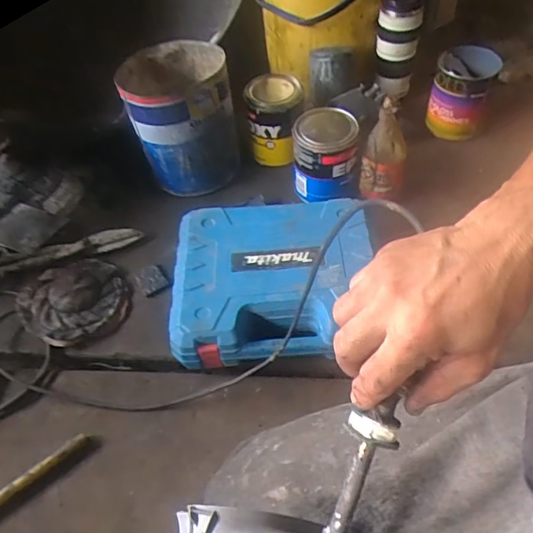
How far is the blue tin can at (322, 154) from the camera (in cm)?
80.7
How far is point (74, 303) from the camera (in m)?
0.723
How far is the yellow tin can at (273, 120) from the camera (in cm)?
88.9
